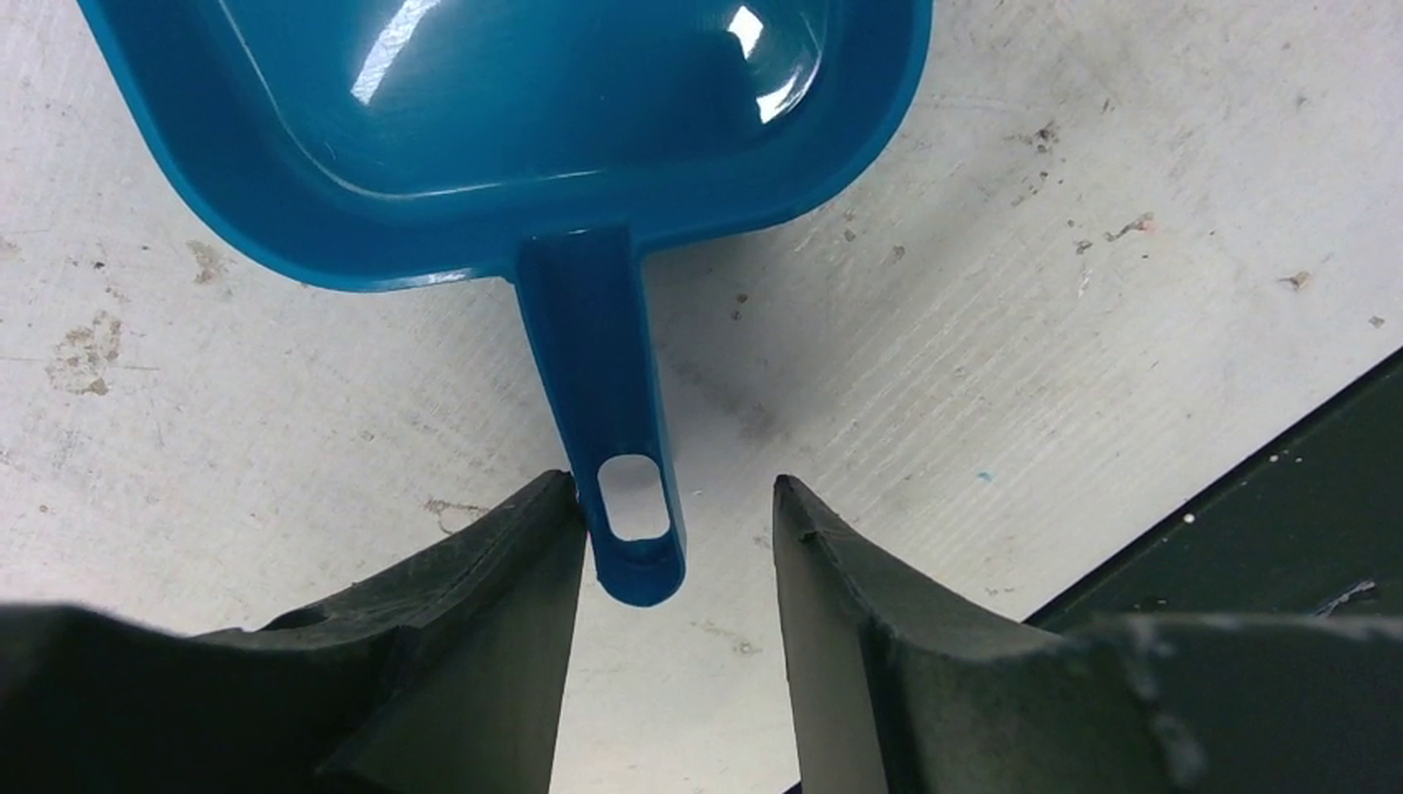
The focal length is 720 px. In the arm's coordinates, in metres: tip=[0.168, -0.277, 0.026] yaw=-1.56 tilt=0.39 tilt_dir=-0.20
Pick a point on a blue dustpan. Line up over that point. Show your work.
Blue dustpan: pixel (406, 141)
Spot straight below the gripper: (673, 487)
Gap right in the image: about -0.045 m
Gap up in the image: about 0.067 m
Image right, in the arm's axes = (cos(yaw), sin(yaw)) = (cos(-1.56), sin(-1.56)) = (0.011, -1.000)
Image up, in the arm's axes = (-sin(yaw), cos(yaw)) = (1.000, 0.011)
Move = gap right * image right + gap up * image up = -0.045 * (0.011, -1.000) + 0.067 * (1.000, 0.011) = (0.067, 0.046) m
Target = tip + move = (0.168, -0.277) + (0.067, 0.046) = (0.235, -0.231) m
Distance to move = sqrt(0.067^2 + 0.046^2) = 0.081 m
Lined up before moving (within 0.02 m)? 0.081 >= 0.02, so no
